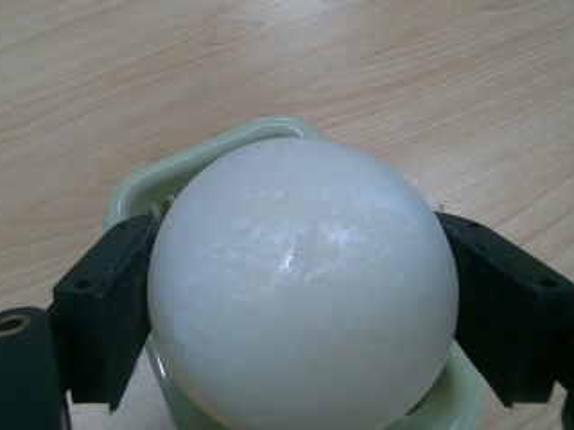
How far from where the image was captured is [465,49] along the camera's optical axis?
0.681ft

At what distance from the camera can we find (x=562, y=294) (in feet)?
0.223

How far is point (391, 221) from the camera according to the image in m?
0.077

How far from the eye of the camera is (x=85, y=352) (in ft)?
0.210

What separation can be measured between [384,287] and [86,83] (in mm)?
180

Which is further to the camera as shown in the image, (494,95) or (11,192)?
(494,95)

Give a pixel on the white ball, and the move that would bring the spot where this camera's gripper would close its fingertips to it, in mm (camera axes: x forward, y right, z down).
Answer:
(304, 287), offset (-45, 3, 6)

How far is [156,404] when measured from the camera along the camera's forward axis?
13.2cm

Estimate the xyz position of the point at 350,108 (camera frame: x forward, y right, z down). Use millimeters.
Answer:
(188, 30, -51)

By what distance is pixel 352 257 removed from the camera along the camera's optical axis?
0.235ft

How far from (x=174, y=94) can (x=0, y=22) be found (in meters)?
0.112

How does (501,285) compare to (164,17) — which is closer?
(501,285)

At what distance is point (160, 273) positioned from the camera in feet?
0.246

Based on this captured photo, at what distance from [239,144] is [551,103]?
0.156 metres

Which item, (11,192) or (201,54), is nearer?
(11,192)

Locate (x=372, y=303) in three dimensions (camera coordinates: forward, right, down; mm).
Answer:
(70, 15, 16)

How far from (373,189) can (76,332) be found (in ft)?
0.201

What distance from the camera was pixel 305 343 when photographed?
66 mm

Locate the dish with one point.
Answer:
[214,156]
